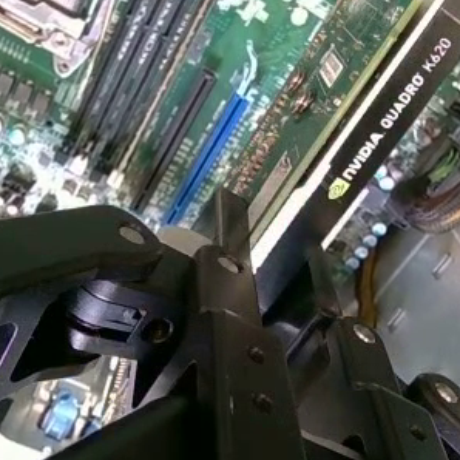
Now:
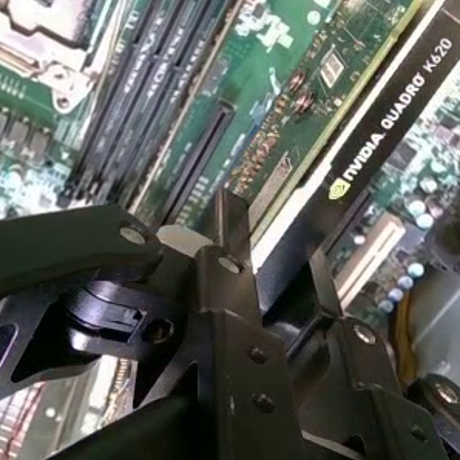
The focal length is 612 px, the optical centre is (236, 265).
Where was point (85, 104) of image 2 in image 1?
[83, 69]
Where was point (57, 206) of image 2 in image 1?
[55, 164]
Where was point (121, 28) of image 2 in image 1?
[116, 1]
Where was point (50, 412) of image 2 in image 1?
hidden
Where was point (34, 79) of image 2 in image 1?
[38, 45]
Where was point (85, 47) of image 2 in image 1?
[84, 17]
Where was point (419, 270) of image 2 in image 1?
[382, 230]
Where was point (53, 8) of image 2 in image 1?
out of view
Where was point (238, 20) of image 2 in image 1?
out of view
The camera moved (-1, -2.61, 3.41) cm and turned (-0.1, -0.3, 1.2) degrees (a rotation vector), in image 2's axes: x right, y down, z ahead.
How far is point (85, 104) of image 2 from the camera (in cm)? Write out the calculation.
In image 1: (83, 69)
Lens distortion: small
Without the rotation = (83, 69) rotated by (0.1, 0.3, -1.2) degrees = (82, 71)
Parallax in y = 71 − 104 = -33 px
Pixels from centre = 71 − 265 = -194 px
Depth = (focal length × move down − pixels from centre × move ahead) ÷ parallax = (612 × (-2.61) − (-194) × 3.41) ÷ (-33) = (-1597.32 − (-661.54)) ÷ (-33) = -935.78 ÷ (-33) = 28.4 cm
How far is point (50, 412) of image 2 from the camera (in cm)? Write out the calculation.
In image 1: hidden, so can't triangulate
Depth ≈ 28.2 cm
